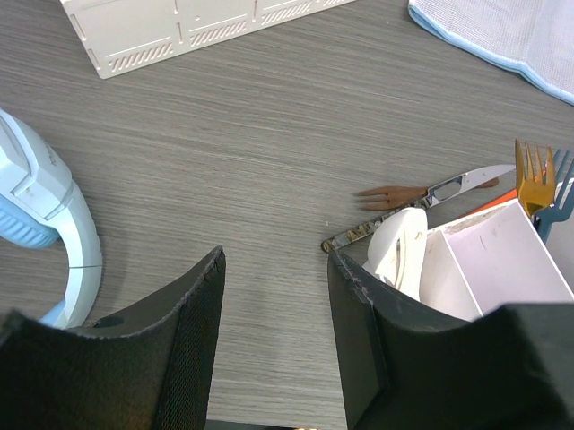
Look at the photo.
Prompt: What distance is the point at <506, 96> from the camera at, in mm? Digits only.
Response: 415

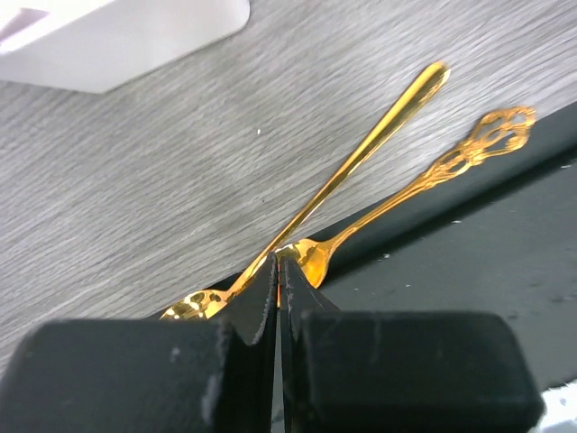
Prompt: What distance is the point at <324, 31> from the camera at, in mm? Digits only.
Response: 159

